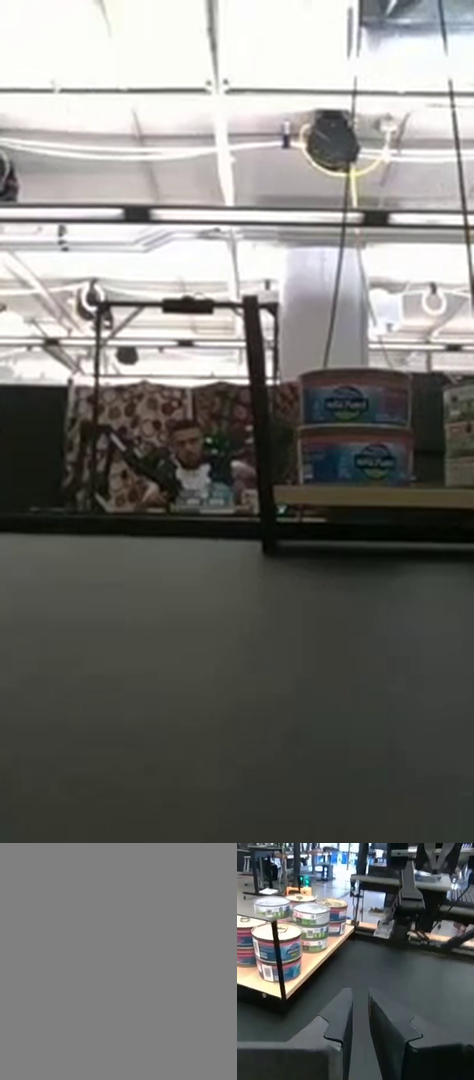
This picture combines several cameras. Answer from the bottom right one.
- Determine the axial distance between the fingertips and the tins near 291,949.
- roughly 25.6 cm
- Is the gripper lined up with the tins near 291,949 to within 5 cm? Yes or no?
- no
